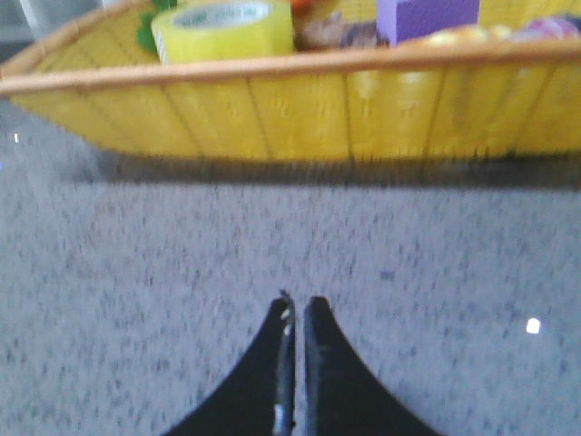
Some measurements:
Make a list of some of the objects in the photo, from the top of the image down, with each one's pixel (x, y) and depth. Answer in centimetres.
yellow tape roll: [239, 28]; 32.2 cm
yellow basket: [92, 78]; 21.9 cm

